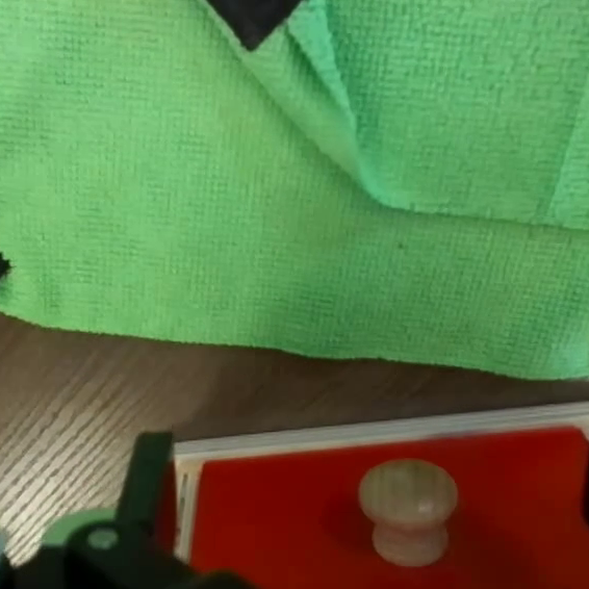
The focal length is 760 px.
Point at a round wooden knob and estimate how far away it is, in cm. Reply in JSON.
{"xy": [409, 498], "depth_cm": 18.4}
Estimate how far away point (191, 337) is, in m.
0.227
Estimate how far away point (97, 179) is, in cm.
20.5
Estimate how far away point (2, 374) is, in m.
0.239
